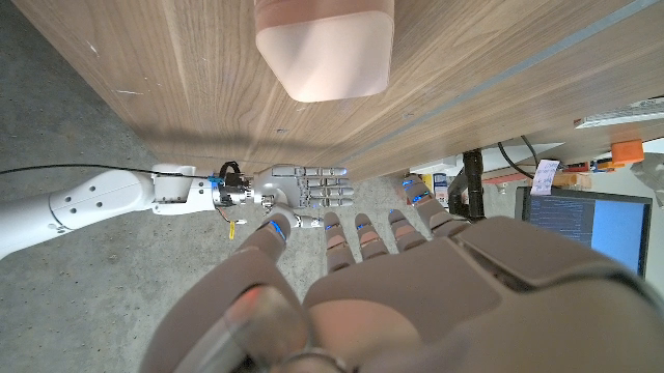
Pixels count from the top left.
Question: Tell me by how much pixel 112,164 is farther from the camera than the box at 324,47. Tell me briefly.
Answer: Roughly 55.5 cm farther from the camera.

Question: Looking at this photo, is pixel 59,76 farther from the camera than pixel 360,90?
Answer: yep

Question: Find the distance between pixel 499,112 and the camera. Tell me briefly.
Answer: 38.4 cm.

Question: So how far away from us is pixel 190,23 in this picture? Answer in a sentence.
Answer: The camera is 20.5 cm from pixel 190,23.

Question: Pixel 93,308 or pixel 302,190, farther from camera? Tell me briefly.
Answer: Probably pixel 93,308.

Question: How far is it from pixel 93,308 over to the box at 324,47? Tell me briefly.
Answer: Straight line: 94.9 cm.

